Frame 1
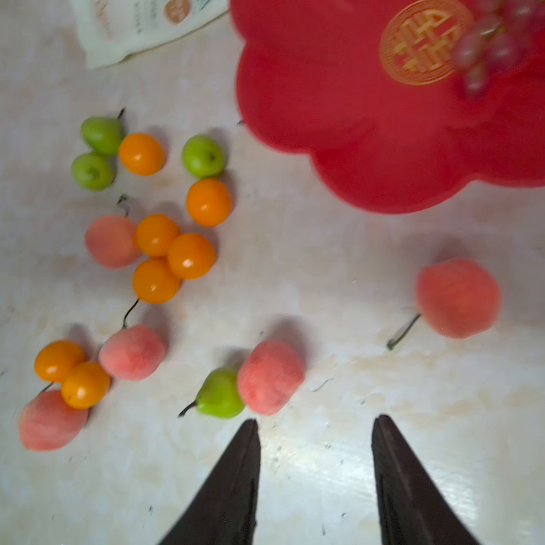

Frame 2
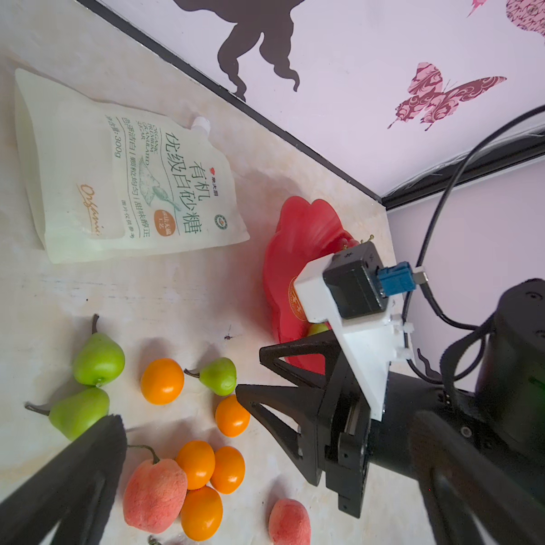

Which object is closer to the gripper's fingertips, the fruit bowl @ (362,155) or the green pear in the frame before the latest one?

the green pear

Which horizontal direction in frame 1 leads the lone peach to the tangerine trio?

left

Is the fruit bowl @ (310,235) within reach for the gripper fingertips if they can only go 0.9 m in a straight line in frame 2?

yep

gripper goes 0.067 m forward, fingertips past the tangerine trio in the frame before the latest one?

nope

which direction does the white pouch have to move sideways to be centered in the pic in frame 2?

right

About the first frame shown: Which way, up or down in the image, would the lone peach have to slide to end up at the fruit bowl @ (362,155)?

up

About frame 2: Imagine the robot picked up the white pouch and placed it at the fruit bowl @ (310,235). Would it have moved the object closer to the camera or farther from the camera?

farther

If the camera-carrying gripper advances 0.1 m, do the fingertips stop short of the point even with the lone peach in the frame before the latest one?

nope

